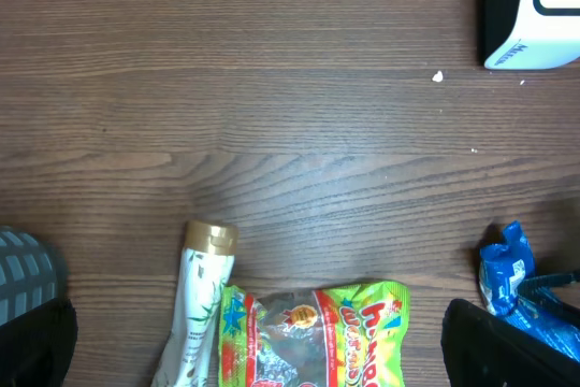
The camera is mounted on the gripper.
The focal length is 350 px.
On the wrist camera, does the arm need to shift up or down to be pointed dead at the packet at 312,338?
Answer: down
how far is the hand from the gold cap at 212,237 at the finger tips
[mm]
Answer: 211
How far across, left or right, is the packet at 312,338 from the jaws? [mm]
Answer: right: 50
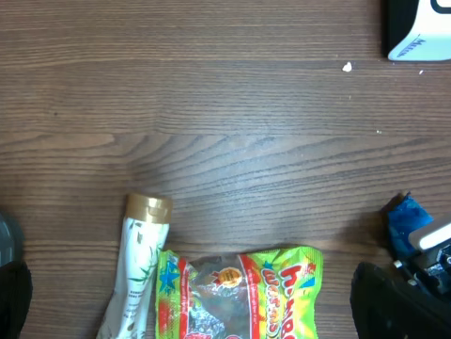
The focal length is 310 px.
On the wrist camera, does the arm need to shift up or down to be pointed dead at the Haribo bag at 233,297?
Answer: down
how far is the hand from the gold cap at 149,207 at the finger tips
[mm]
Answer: 211
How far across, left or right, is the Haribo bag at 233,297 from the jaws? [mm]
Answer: right: 46
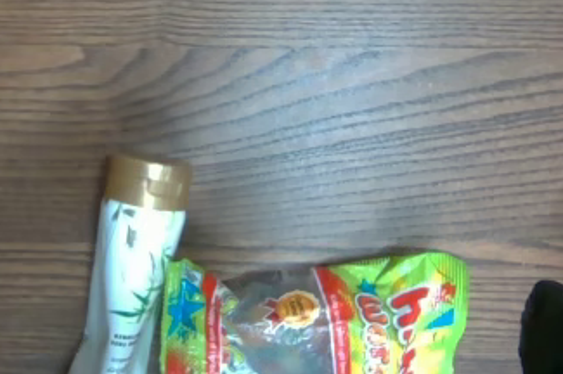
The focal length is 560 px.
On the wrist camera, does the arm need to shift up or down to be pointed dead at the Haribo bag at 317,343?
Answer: down
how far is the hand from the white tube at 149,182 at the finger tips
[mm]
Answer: 211
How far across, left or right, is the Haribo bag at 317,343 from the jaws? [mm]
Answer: right: 54
